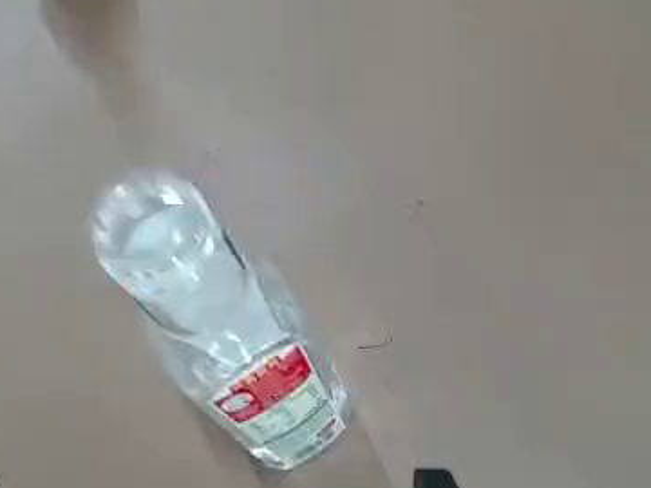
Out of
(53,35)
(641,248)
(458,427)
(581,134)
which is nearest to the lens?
(458,427)

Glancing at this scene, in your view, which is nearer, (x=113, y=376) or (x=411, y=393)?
(x=411, y=393)

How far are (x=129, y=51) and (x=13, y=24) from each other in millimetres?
160

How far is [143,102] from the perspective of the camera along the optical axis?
551 millimetres

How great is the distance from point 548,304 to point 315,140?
0.192 meters

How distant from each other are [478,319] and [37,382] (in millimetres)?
273

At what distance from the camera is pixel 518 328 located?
38.8 centimetres

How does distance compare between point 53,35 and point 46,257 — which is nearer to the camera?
point 46,257

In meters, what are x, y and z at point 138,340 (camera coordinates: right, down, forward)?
(-0.118, 0.061, 0.432)

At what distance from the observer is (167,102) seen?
545 mm

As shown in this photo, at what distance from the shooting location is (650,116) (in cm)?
44.2

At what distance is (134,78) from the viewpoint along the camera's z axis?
571 millimetres

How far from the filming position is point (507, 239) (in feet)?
1.368

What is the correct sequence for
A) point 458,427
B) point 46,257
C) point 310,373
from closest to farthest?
point 310,373, point 458,427, point 46,257

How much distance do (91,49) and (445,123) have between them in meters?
0.332

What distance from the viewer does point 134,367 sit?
0.422m

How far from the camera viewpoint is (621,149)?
434 mm

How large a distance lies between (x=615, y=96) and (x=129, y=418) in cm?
35.8

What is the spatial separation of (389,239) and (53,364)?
228 millimetres

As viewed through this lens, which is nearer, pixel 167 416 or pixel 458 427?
pixel 458 427

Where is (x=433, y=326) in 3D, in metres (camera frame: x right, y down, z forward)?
(0.058, 0.046, 0.398)

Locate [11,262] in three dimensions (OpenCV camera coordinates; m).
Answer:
(-0.229, 0.014, 0.490)

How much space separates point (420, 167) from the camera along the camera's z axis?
458 millimetres
